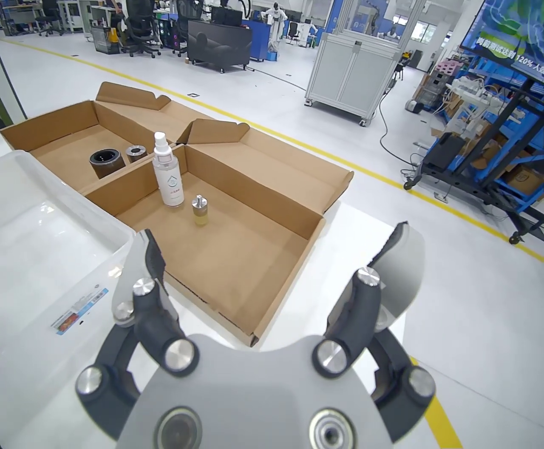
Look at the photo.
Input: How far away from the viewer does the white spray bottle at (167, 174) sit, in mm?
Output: 341 millimetres
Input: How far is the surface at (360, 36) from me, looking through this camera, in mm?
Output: 2335 millimetres
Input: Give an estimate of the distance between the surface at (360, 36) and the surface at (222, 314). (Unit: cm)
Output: 336.5 centimetres
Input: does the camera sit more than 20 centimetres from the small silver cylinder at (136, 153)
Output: Yes
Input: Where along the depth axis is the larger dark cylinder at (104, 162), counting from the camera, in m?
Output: 0.350 metres
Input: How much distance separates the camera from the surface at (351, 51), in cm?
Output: 243.0 centimetres
